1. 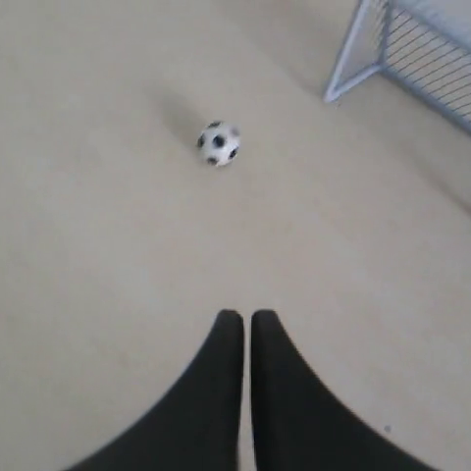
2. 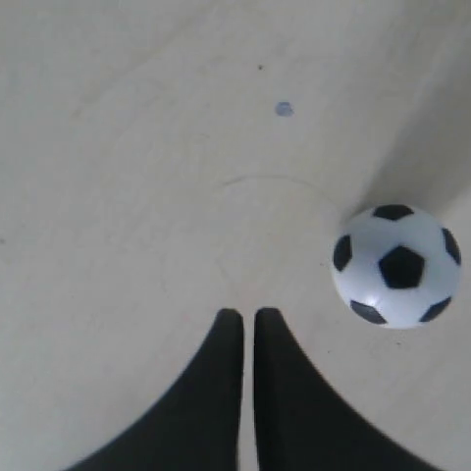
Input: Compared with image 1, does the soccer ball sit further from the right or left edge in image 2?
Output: left
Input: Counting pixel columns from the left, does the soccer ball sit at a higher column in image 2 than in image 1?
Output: yes
